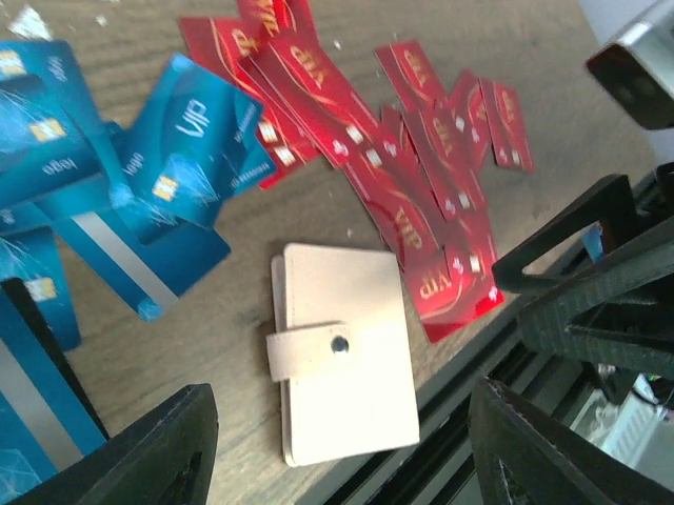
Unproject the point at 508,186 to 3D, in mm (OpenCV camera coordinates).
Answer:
(142, -59, 349)

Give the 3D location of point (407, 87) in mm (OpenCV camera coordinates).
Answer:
(50, -128, 313)

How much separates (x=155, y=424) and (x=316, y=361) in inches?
5.15

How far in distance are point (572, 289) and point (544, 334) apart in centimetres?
1.8

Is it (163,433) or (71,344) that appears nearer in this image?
(163,433)

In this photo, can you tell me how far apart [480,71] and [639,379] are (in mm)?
316

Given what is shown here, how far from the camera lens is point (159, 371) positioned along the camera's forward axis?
0.594 ft

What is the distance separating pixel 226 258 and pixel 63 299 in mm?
72

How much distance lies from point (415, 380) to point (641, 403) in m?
0.255

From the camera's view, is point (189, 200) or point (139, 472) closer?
point (139, 472)

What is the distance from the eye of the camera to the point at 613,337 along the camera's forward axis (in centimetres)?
14.1

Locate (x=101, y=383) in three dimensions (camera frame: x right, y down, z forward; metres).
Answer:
(-0.099, 0.053, 0.169)

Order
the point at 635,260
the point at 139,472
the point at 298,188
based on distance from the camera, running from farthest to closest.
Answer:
the point at 298,188
the point at 635,260
the point at 139,472

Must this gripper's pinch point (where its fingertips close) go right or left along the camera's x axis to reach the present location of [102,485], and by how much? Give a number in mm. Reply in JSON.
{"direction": "left", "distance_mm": 32}

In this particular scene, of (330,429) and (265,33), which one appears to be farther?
(265,33)

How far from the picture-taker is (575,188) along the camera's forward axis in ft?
1.334

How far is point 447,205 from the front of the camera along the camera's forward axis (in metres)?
0.299

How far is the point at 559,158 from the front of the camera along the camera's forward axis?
406mm

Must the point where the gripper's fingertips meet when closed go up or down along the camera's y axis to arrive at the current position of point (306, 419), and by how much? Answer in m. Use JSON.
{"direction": "down", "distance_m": 0.041}

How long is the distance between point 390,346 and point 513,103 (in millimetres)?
285

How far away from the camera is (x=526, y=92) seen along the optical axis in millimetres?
405

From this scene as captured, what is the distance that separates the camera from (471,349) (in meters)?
0.283

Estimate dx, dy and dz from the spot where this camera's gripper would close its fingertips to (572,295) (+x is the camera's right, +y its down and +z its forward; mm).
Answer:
(78, -21, 43)

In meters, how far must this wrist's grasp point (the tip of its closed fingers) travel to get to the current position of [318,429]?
0.109

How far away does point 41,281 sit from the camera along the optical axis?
0.166 metres

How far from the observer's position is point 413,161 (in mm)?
295

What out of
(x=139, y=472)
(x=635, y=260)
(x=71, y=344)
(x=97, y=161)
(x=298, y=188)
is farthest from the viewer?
(x=298, y=188)
